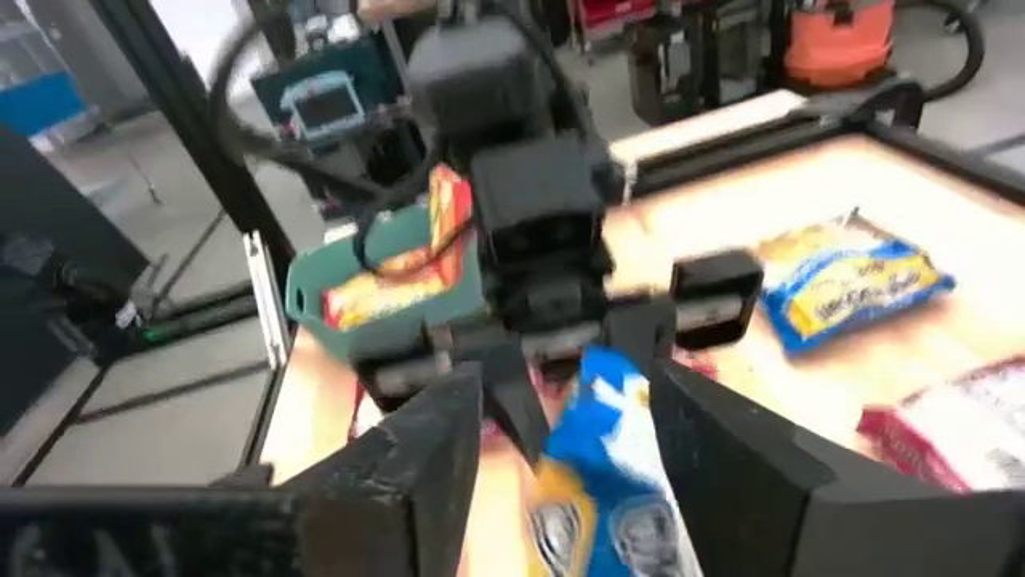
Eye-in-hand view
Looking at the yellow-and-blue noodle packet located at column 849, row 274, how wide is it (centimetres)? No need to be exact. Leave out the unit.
13
